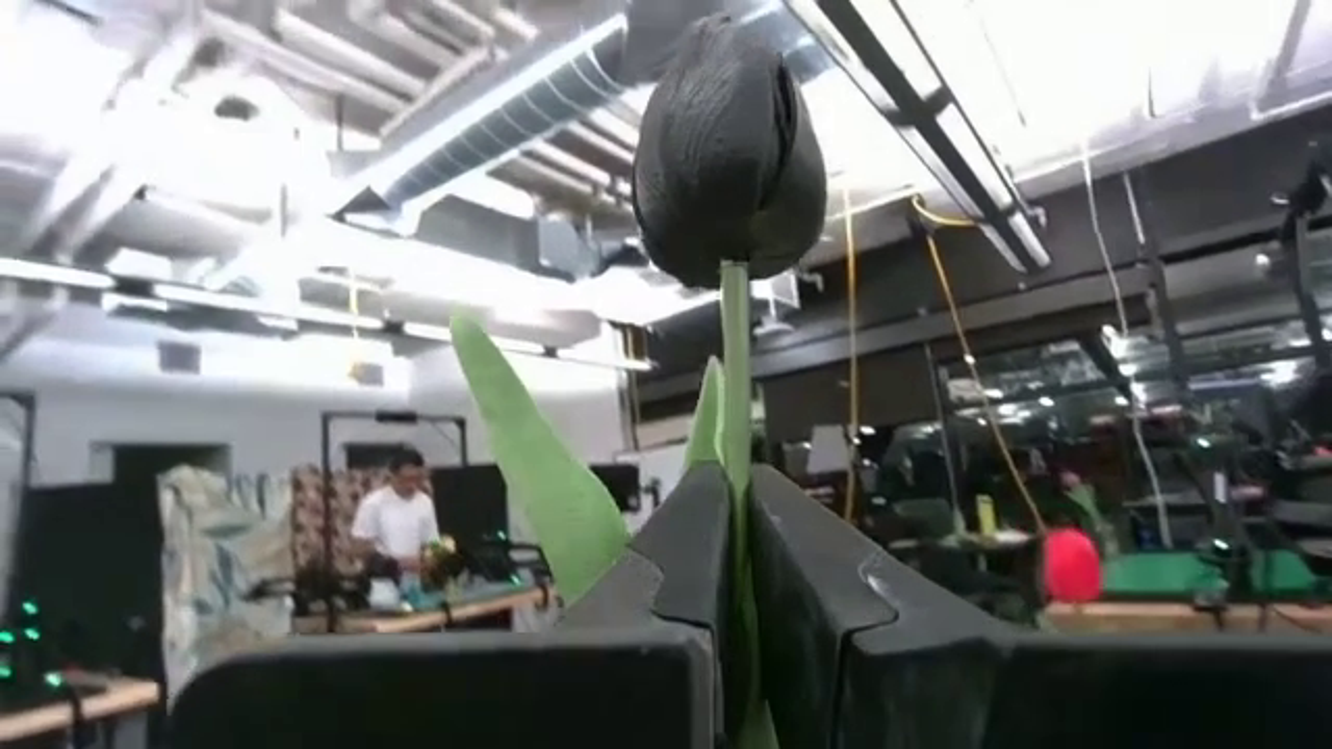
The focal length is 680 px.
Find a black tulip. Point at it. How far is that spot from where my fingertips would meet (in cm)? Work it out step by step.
Where the fingertips would meet: pixel (735, 498), depth ≈ 11.0 cm
Black tulip: pixel (729, 159), depth ≈ 9.2 cm
Ahead = object depth - fingertip depth = 9.2 - 11.0 = -1.8 cm
Right of the fingertips ≈ -0.2 cm
Down from the fingertips ≈ -4.9 cm
Distance = sqrt(ahead^2 + right^2 + down^2) = sqrt((-1.8)^2 + (-0.2)^2 + (-4.9)^2) = 5.2 cm
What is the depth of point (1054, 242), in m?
4.36
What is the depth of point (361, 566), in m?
3.40
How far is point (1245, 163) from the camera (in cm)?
392.2
